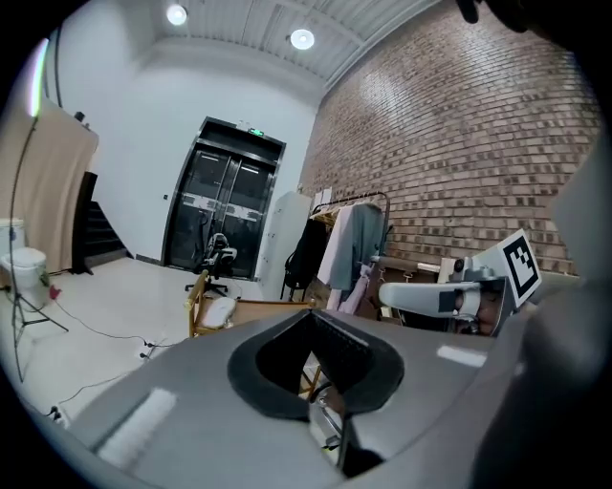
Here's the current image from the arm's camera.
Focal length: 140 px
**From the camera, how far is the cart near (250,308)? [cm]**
It's roughly 69.2 cm from the lens.

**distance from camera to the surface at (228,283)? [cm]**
Roughly 245.5 cm.

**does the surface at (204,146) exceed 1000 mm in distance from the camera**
Yes.

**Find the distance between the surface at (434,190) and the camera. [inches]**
It's 29.8 in away.

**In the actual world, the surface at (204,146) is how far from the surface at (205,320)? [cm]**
Best guess: 338.8 cm.

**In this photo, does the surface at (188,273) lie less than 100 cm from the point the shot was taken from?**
No.

